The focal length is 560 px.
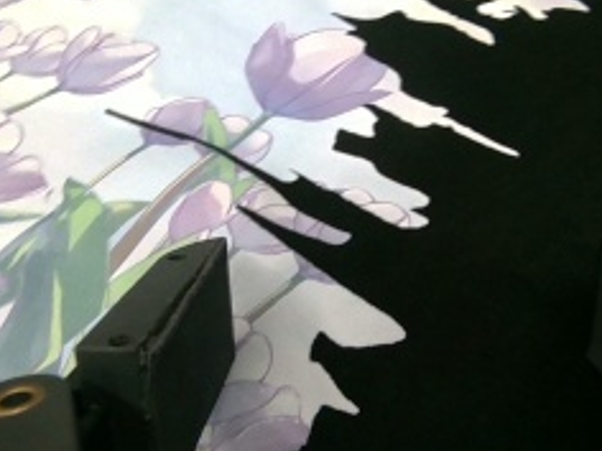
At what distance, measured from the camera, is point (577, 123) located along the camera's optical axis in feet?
0.470

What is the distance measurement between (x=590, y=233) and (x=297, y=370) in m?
0.072

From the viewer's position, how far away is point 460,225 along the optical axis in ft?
0.418

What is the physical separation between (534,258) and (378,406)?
0.157ft

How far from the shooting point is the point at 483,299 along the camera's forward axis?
11.4 cm

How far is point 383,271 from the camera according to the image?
0.122 meters

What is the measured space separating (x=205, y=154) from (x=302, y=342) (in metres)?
0.066

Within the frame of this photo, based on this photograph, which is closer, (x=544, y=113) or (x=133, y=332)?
(x=133, y=332)

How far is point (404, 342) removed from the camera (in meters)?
0.110

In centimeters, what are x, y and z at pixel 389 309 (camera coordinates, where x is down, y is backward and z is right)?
(1.8, -11.6, 1.9)

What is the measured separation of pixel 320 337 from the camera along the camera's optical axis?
115 millimetres

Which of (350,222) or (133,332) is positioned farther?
(350,222)

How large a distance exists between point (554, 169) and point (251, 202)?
7.7 centimetres

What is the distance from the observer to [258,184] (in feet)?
0.468

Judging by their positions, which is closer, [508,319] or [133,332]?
[133,332]

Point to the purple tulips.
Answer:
(317, 70)

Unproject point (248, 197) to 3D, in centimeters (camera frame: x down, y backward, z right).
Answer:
(-0.7, -14.0, -1.3)

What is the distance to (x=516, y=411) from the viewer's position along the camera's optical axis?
9.9cm
